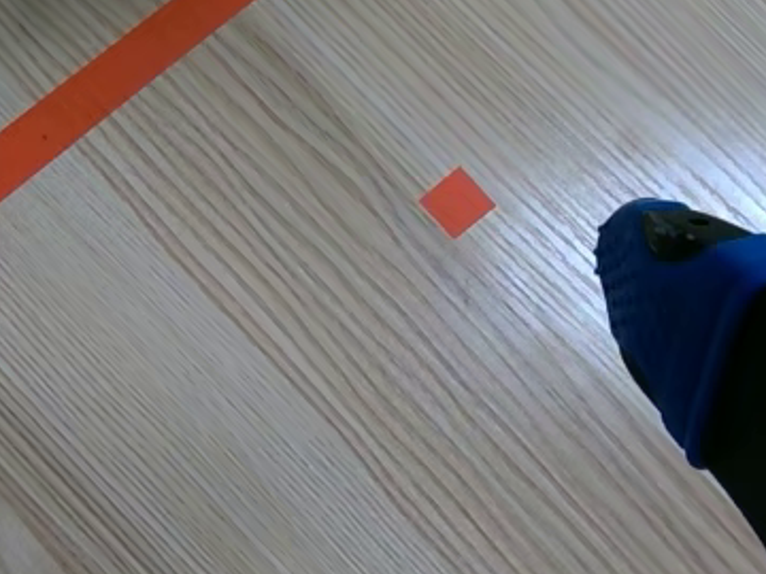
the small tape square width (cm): 2
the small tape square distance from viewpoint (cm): 30
